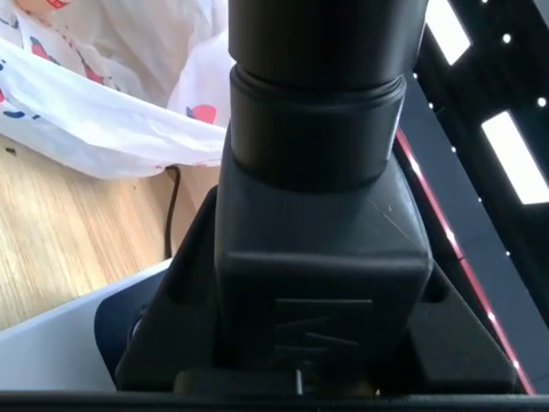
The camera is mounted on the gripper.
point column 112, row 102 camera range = 0.192 metres.
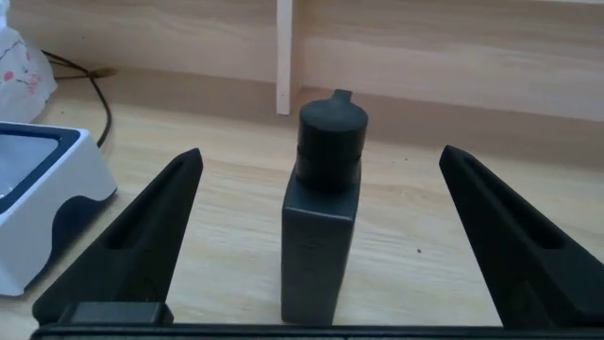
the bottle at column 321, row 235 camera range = 0.142 metres.
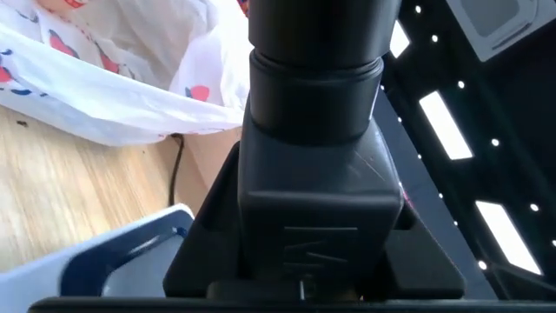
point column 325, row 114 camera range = 0.065 metres.
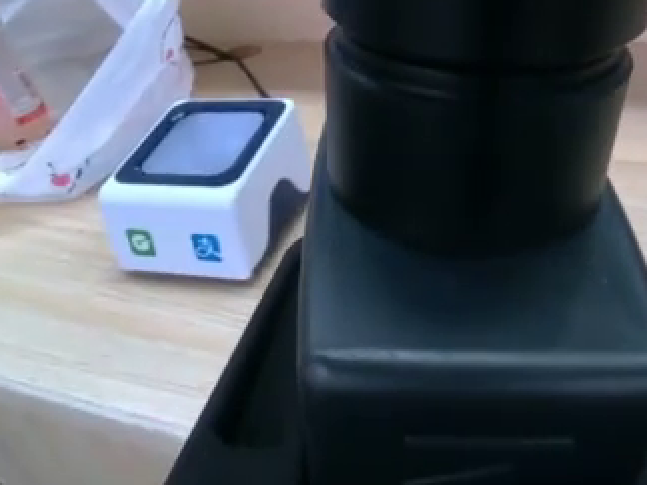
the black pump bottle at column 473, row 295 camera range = 0.067 metres.
